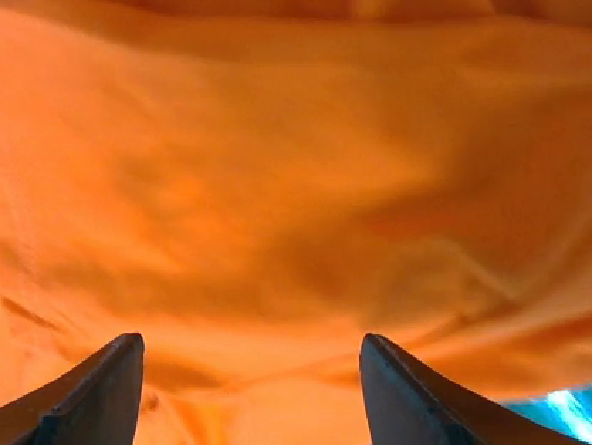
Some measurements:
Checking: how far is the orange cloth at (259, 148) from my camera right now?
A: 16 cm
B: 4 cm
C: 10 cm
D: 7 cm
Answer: A
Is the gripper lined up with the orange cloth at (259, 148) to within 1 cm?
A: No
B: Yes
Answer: A
